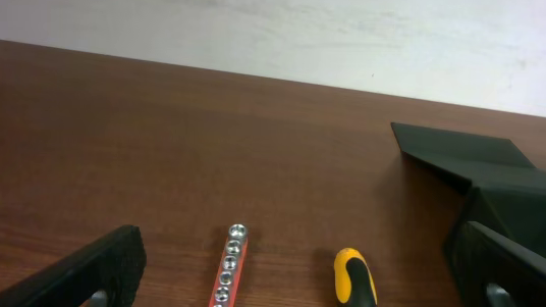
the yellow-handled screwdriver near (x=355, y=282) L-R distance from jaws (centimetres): 3.9 right
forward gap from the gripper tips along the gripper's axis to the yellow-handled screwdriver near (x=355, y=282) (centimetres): 9.6
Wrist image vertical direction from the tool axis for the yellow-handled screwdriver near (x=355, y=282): down
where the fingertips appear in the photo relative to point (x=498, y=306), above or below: above
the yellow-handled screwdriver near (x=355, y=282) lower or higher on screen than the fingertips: lower
